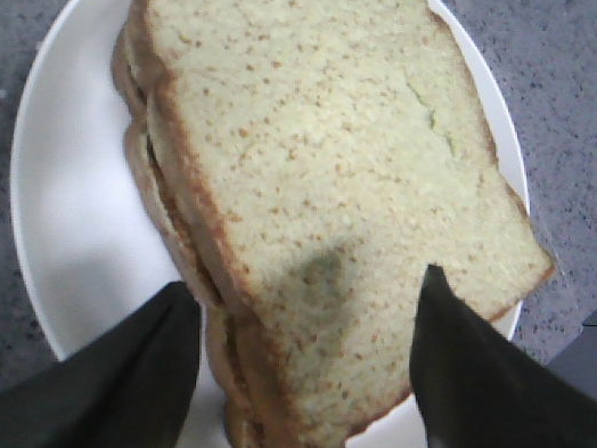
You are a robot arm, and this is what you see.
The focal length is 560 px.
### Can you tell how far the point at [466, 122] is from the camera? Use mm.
186 millimeters

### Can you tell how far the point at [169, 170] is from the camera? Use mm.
148 millimeters

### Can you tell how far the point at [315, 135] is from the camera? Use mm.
157 millimeters

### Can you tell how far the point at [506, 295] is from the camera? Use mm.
184 millimeters

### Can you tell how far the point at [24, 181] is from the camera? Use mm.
143 millimeters

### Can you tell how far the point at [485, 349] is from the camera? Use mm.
90 millimeters

